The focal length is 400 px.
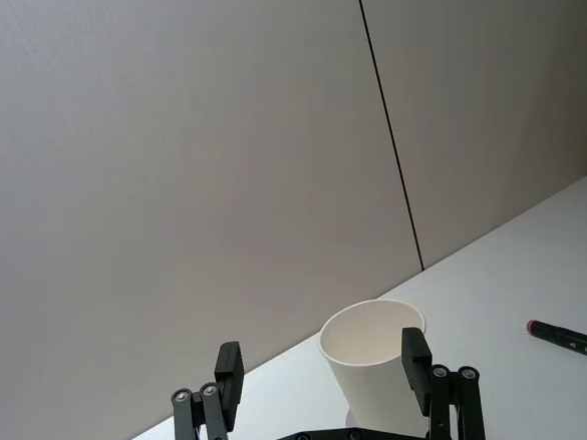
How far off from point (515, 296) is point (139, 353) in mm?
455

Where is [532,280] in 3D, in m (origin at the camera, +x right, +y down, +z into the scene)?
(0.314, 0.079, 0.507)

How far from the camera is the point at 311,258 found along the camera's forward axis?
20.63 inches

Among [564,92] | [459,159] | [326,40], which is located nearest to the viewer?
[326,40]

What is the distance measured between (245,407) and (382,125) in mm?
396

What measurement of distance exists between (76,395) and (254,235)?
252mm

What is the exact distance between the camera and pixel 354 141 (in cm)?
52.8

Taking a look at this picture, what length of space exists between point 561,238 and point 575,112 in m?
0.28

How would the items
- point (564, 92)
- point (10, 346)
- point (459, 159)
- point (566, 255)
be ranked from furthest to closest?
point (564, 92) > point (459, 159) > point (566, 255) > point (10, 346)

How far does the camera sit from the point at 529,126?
66.3cm

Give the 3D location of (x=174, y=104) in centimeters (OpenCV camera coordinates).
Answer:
(-12.7, -12.3, 42.3)

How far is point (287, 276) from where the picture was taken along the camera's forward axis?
512 millimetres

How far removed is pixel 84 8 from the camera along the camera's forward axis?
14.75 inches

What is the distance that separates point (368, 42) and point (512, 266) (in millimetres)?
370

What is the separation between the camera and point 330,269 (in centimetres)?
54.1

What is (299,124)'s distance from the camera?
49.0cm

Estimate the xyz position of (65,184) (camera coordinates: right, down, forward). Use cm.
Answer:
(-22.1, -3.4, 38.8)

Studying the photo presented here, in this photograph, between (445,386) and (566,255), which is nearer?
(445,386)

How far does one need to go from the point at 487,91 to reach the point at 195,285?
1.720 ft

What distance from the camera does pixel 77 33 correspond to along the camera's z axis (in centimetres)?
37.5

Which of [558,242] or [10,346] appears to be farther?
[558,242]

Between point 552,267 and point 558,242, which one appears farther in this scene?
point 558,242

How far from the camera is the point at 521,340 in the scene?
41.3cm
